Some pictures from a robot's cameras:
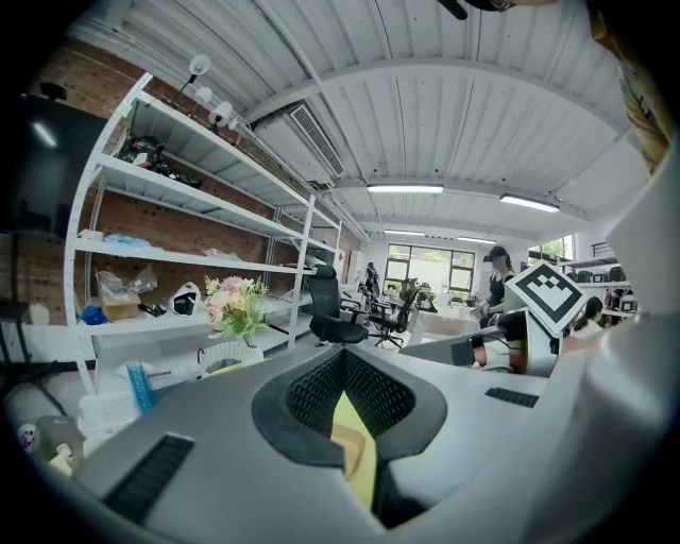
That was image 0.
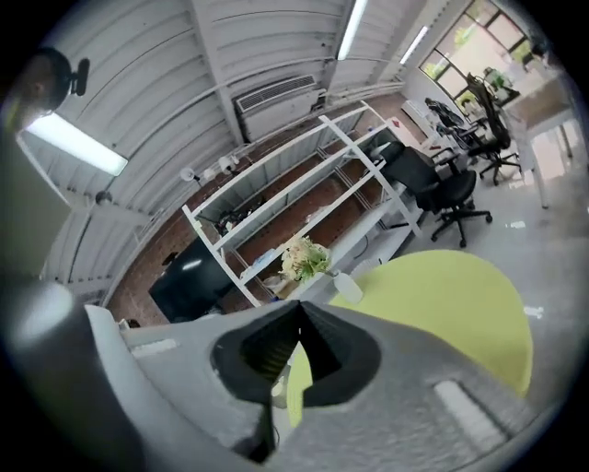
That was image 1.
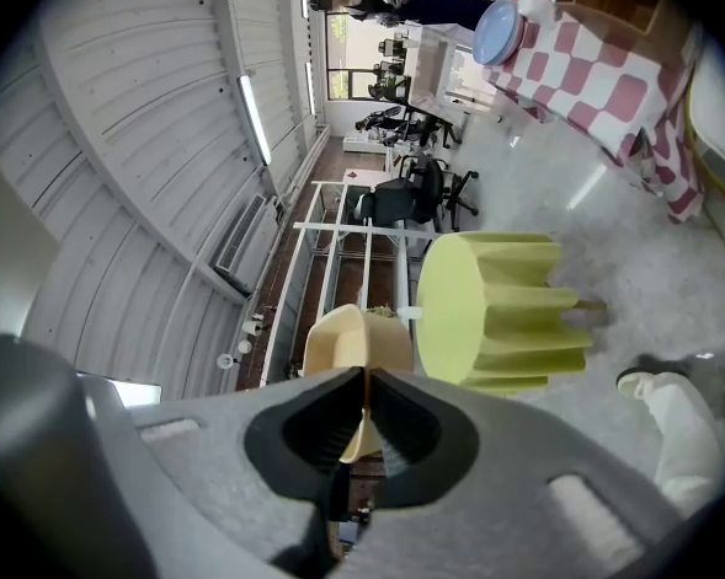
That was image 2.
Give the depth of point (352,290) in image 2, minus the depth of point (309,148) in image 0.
0.85 m

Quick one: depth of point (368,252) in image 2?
2.26 m

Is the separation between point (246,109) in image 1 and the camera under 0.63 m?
No

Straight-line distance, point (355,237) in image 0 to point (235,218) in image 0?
5.35 m

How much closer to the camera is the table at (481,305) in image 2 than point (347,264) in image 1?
1.68 m

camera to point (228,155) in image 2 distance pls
1.90 m

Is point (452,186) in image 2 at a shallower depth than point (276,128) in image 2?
Yes

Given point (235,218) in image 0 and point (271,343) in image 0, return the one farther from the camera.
Point (271,343) in image 0

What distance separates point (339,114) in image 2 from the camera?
4.50 m

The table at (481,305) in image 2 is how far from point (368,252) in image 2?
1.87 m

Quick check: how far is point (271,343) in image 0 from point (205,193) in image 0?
1.64 m

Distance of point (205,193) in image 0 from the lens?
0.85 m

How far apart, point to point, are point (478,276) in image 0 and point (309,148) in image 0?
6.92 m

